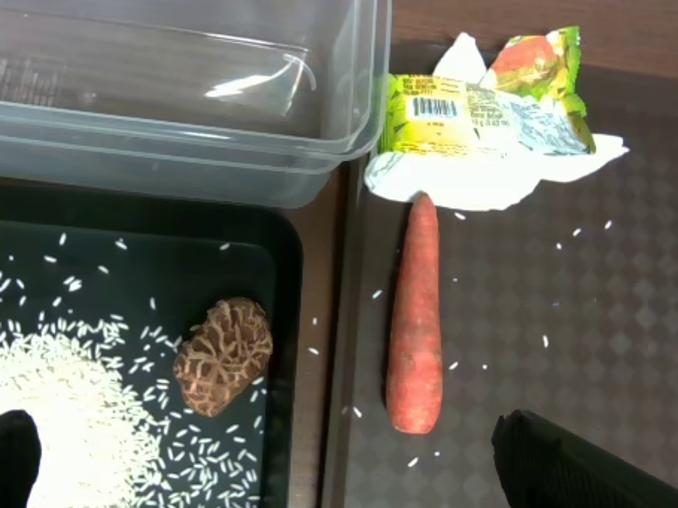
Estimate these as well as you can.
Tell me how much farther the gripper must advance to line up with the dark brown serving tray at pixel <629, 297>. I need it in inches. 7.3 inches
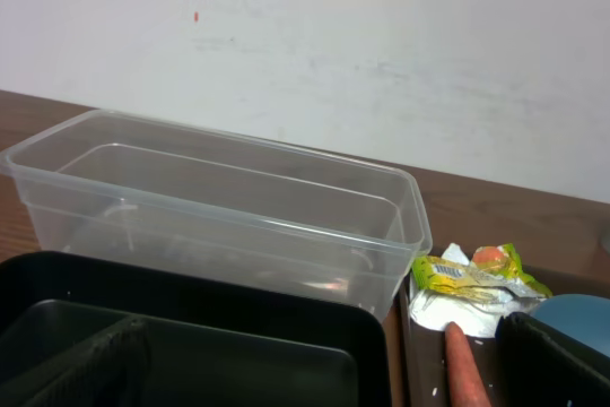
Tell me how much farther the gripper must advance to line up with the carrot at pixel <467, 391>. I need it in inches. 3.9 inches
